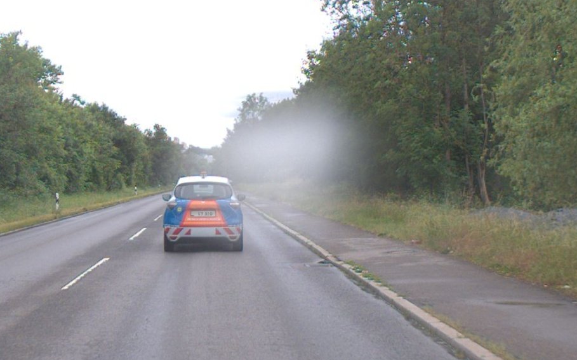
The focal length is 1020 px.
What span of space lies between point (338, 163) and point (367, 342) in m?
51.7

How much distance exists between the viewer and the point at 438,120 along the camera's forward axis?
142ft

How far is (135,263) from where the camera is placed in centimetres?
1829

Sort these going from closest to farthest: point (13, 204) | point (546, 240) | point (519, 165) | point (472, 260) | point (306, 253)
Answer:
point (546, 240)
point (472, 260)
point (519, 165)
point (306, 253)
point (13, 204)

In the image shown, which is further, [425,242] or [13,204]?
[13,204]

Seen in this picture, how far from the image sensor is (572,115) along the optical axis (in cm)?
1709

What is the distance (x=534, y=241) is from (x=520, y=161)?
14.1 feet

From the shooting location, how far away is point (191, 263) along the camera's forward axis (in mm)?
18422

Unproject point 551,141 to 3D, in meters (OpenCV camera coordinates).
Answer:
(4.17, -0.59, 16.75)

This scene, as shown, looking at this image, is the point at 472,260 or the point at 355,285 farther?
the point at 472,260

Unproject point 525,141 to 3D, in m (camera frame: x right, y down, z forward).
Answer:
(3.82, -0.60, 16.94)

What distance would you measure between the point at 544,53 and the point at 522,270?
535cm

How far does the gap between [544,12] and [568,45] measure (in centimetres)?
74

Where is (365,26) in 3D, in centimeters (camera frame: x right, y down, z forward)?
(315, -596, 4222)

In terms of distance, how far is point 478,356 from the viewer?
878cm

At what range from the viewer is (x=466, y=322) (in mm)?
10085

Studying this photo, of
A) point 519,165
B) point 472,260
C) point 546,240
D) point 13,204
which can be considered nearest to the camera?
point 546,240

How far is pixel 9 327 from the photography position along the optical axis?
10270mm

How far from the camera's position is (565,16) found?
62.7ft

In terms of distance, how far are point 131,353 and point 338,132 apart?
188ft

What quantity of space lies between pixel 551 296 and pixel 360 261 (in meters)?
5.57

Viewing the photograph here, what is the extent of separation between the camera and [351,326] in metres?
10.8
